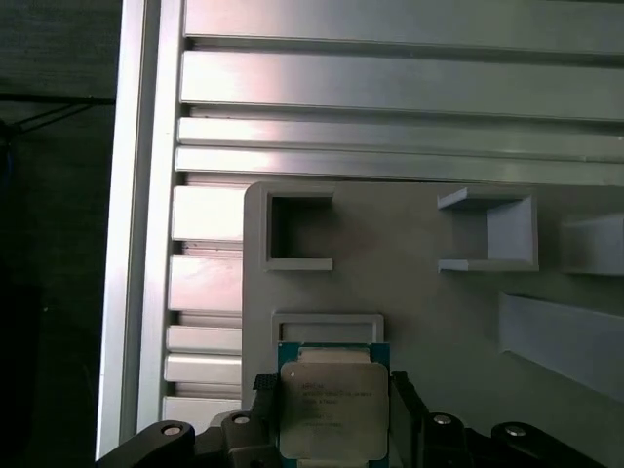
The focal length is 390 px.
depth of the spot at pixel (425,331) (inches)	8.3
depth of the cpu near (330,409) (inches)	5.9
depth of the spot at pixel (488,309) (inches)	8.3
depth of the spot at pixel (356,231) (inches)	8.4
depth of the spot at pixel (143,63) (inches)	8.8
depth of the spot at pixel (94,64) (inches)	43.6
